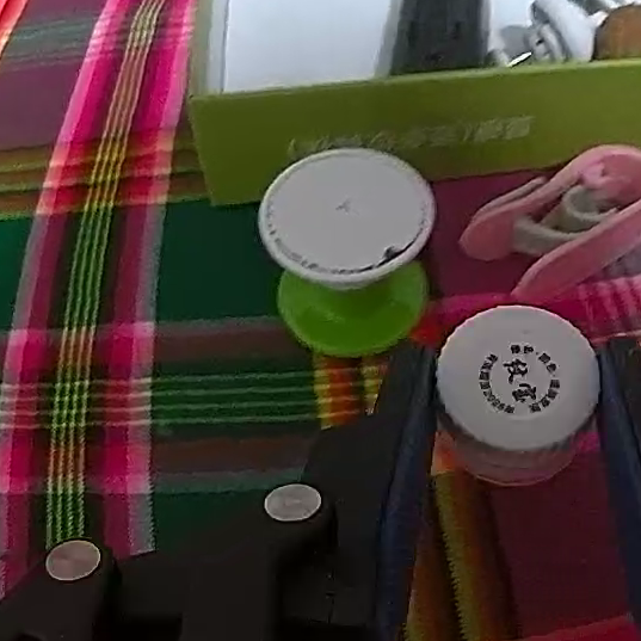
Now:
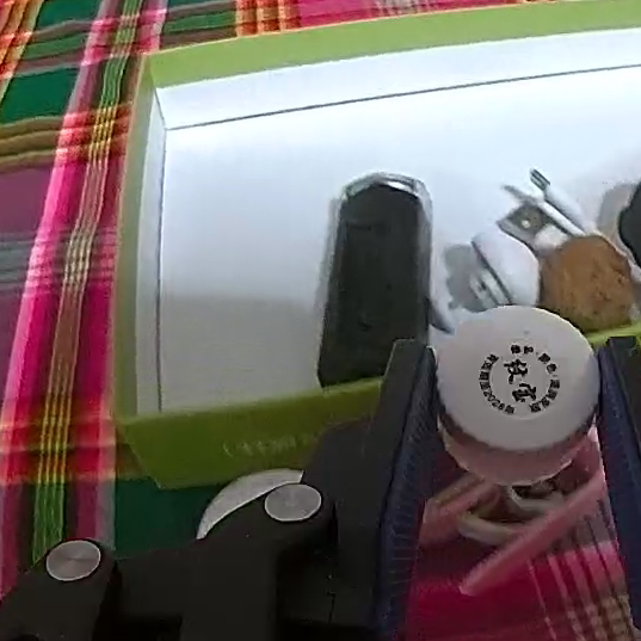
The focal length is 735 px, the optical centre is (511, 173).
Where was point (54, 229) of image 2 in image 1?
[119, 7]
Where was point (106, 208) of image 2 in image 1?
out of view
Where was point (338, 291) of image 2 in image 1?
[407, 31]
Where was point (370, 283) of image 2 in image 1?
[438, 26]
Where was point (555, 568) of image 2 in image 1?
[606, 292]
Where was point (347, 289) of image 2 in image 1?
[416, 30]
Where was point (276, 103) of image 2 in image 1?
out of view
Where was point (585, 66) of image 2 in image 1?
out of view
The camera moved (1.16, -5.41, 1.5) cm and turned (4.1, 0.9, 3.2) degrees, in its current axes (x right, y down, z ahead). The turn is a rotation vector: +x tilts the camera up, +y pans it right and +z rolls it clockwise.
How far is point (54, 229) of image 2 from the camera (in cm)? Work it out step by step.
In image 1: (119, 7)
Lens distortion: too large to triangulate
Depth ~ 21.8 cm
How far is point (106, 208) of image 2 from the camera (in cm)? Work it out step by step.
In image 1: out of view, so can't triangulate
Depth ~ 23.0 cm
